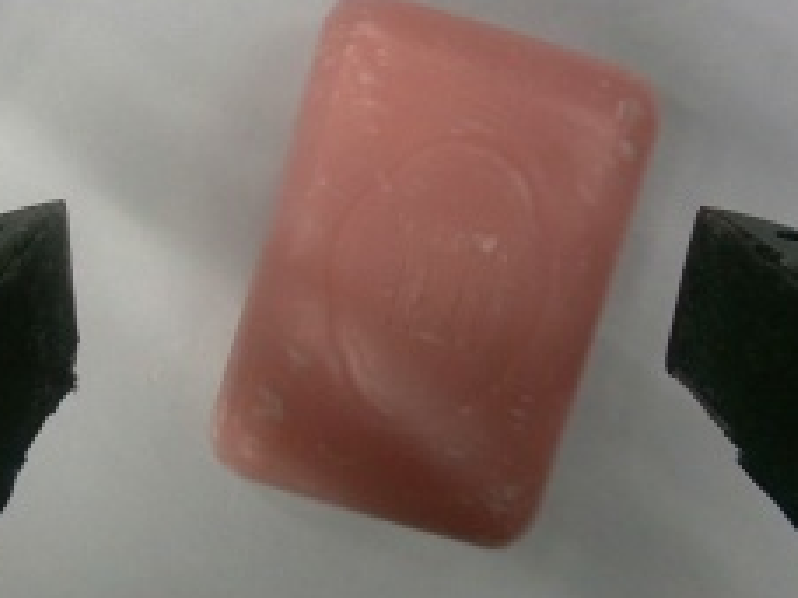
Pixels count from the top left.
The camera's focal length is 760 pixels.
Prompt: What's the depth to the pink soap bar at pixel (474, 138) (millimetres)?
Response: Roughly 109 mm from the viewpoint.

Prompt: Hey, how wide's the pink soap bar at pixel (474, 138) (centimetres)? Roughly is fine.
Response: Something like 5 cm.

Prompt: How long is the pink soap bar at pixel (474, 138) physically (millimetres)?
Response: It measures roughly 74 mm.

